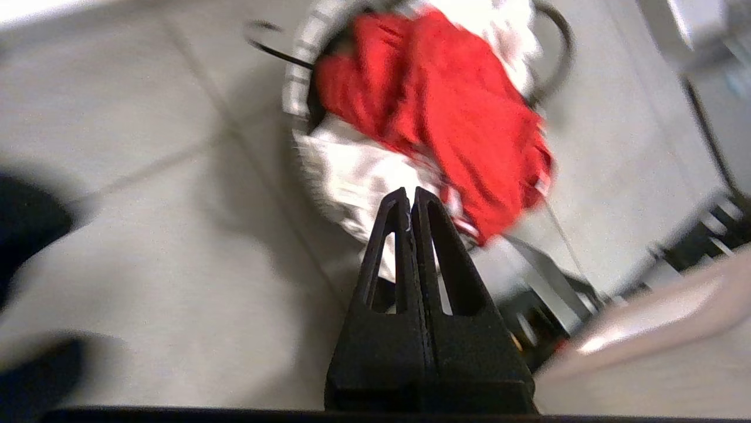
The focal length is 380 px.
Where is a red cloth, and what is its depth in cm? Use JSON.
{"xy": [420, 89], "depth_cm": 45.2}
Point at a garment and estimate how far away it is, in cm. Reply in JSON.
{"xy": [496, 19], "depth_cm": 54.3}
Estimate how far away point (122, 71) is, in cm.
70.0
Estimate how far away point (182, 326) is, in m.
0.69
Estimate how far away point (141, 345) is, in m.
0.66
